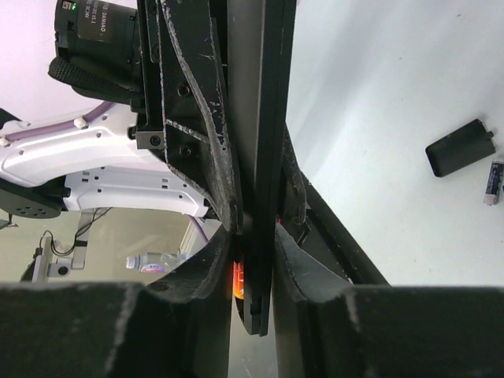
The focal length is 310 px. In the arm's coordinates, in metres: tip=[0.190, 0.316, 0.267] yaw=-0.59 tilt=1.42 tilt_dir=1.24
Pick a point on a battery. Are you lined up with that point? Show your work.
Battery: at (491, 198)
Spot straight below the gripper: (499, 263)
Offset right in the image ≈ 0.012 m (measured parallel to the ground, though from here the point appears left of the landing spot)
Offset up in the image ≈ 0.055 m
Image right, in the arm's axes = (cos(yaw), sin(yaw)) = (cos(-0.59), sin(-0.59)) = (0.831, -0.556)
Image up, in the arm's axes = (-sin(yaw), cos(yaw)) = (0.556, 0.831)
Move = offset right · image right + offset up · image up = 0.012 · (0.831, -0.556) + 0.055 · (0.556, 0.831) = (0.041, 0.039) m
Goal = tip + move = (0.190, 0.316) + (0.041, 0.039) = (0.231, 0.355) m
Length of the move = √(0.041² + 0.039²) = 0.057 m
Lined up (within 0.02 m)? 0.057 ≥ 0.02, so no
